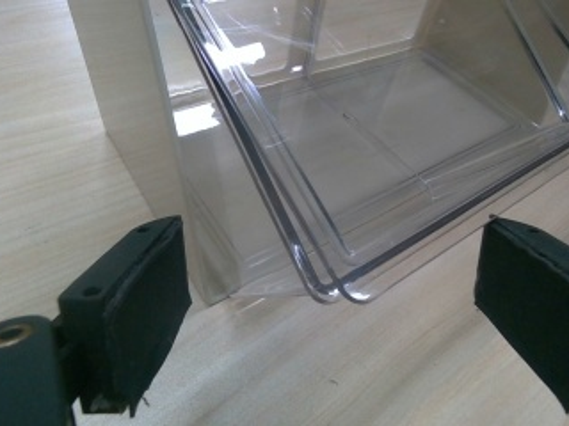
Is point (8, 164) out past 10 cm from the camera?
Yep
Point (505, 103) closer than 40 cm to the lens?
Yep
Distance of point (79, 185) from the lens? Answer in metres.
Maybe 0.189 m.
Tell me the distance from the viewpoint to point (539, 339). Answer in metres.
It's roughly 0.075 m from the lens.
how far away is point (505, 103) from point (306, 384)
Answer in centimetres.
It's about 25.8 cm.
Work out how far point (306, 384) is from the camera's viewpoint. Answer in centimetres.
Its depth is about 14.5 cm.
